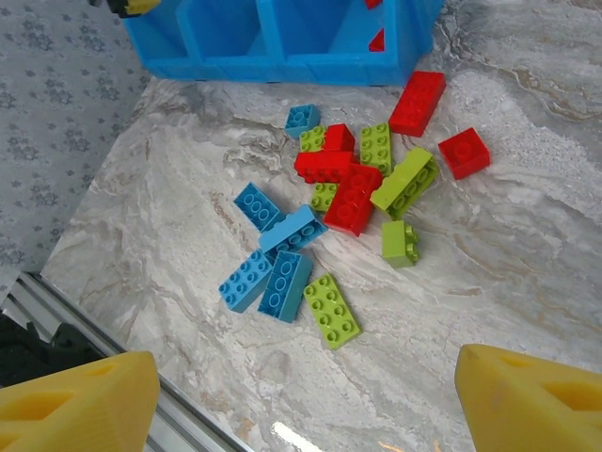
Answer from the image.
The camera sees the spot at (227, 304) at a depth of 37.9 cm.
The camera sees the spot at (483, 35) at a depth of 37.3 cm.
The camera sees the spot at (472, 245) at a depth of 30.1 cm.
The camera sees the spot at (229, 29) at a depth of 53.0 cm.
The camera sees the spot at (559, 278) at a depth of 26.4 cm.
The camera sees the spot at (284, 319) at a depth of 33.6 cm.
